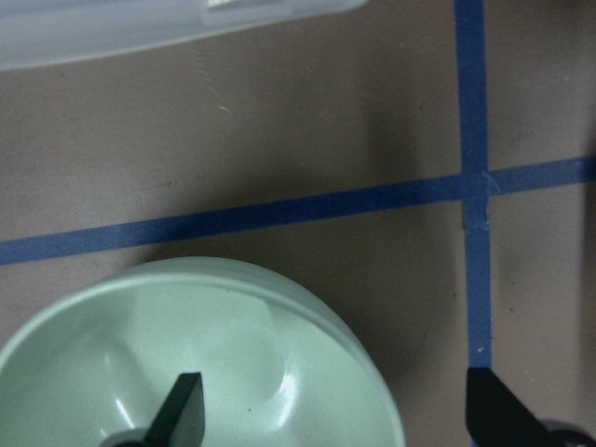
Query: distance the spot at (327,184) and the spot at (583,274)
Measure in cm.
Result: Around 11.4 cm
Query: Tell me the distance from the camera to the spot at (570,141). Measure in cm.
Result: Around 16.3 cm
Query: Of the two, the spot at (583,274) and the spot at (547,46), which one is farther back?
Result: The spot at (583,274)
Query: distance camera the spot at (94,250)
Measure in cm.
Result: Around 17.6 cm
